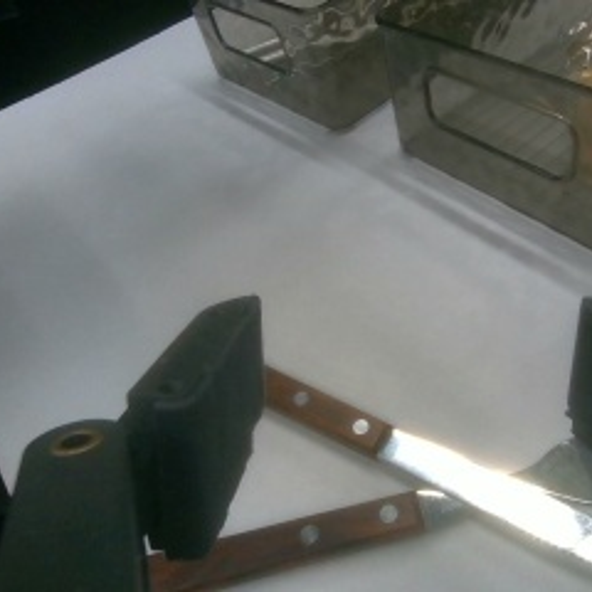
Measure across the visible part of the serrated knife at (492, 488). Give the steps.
Actual size ≈ 1.5 cm
Endpoints: (481, 511), (501, 471)
Apparent size = √((501 - 481)² + (511 - 471)²) = 45 px
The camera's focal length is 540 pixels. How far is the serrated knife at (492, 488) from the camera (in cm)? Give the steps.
Distance from the camera = focal length × actual size / apparent size = 540 × 1.5 / 45 = 18.0 cm
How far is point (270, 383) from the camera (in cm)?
21.2
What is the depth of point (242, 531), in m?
0.19
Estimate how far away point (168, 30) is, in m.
0.48
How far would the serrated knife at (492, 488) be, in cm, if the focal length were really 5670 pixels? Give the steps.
Distance from the camera = focal length × actual size / apparent size = 5670 × 1.5 / 45 = 189.0 cm
